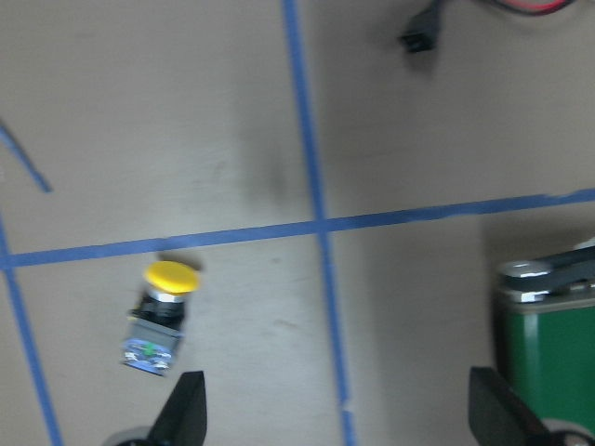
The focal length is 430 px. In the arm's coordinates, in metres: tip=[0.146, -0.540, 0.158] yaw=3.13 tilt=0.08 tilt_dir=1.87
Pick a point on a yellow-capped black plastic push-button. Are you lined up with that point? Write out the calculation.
Yellow-capped black plastic push-button: at (160, 317)
Going straight down, the gripper lands at: (310, 258)
Error right in the picture ≈ -0.116 m
Error up in the picture ≈ -0.042 m
Picture right, in the arm's axes = (cos(yaw), sin(yaw)) = (cos(3.13), sin(3.13)) = (-1.000, 0.012)
Picture up, in the arm's axes = (-sin(yaw), cos(yaw)) = (-0.012, -1.000)
Move = error right × picture right + error up × picture up = -0.116 × (-1.000, 0.012) + (-0.042) × (-0.012, -1.000) = (0.117, 0.041) m
Target = tip + move = (0.146, -0.540) + (0.117, 0.041) = (0.263, -0.499) m
Distance to move = √(0.117² + 0.041²) = 0.124 m
Lined up (within 0.02 m)? 0.124 ≥ 0.02, so no
